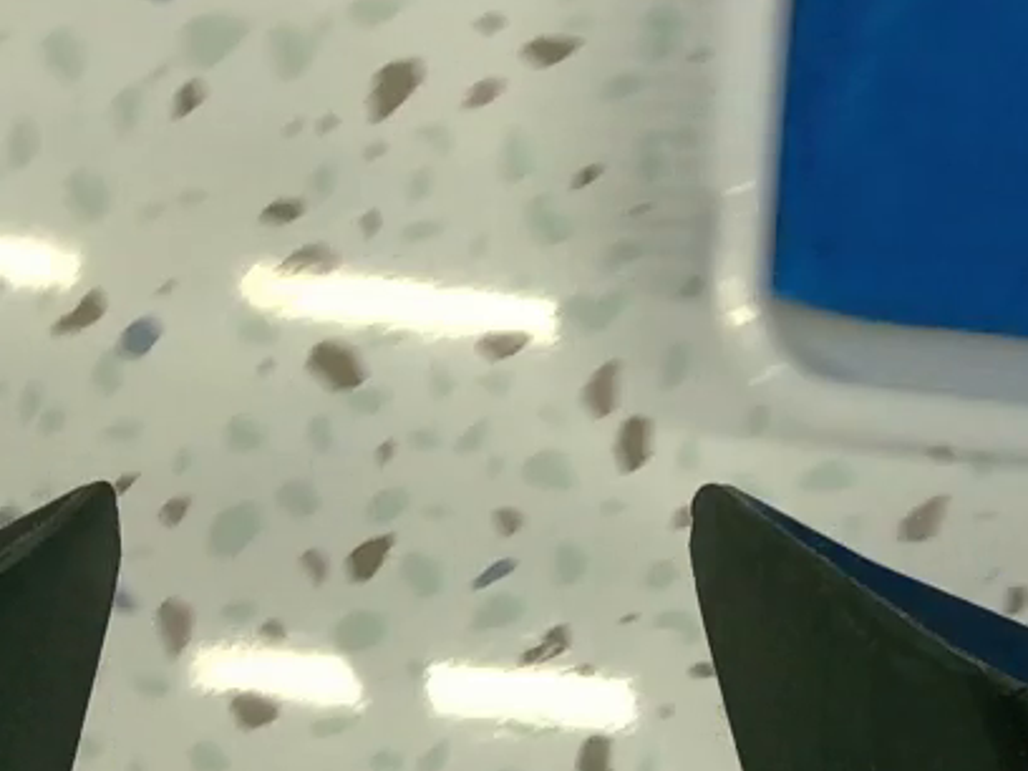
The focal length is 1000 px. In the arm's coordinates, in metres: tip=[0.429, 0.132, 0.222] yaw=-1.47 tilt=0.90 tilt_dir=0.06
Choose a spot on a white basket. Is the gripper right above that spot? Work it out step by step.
White basket: pixel (759, 149)
Going straight down, the gripper lands at: (382, 452)
Gap right in the image: about 0.097 m
Gap up in the image: about 0.084 m
Image right, in the arm's axes = (cos(yaw), sin(yaw)) = (cos(-1.47), sin(-1.47)) = (0.101, -0.995)
Image up, in the arm's axes = (-sin(yaw), cos(yaw)) = (0.995, 0.101)
Move = gap right * image right + gap up * image up = 0.097 * (0.101, -0.995) + 0.084 * (0.995, 0.101) = (0.093, -0.088) m
Goal = tip + move = (0.429, 0.132) + (0.093, -0.088) = (0.522, 0.044) m
Length of the move = sqrt(0.093^2 + (-0.088)^2) = 0.128 m
Lined up (within 0.02 m)? 0.128 >= 0.02, so no
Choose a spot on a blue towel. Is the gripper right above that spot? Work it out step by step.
Blue towel: pixel (986, 74)
Going straight down, the gripper lands at: (382, 452)
Gap right in the image: about 0.214 m
Gap up in the image: about 0.134 m
Image right, in the arm's axes = (cos(yaw), sin(yaw)) = (cos(-1.47), sin(-1.47)) = (0.101, -0.995)
Image up, in the arm's axes = (-sin(yaw), cos(yaw)) = (0.995, 0.101)
Move = gap right * image right + gap up * image up = 0.214 * (0.101, -0.995) + 0.134 * (0.995, 0.101) = (0.155, -0.199) m
Goal = tip + move = (0.429, 0.132) + (0.155, -0.199) = (0.584, -0.067) m
Length of the move = sqrt(0.155^2 + (-0.199)^2) = 0.252 m
Lined up (within 0.02 m)? 0.252 >= 0.02, so no
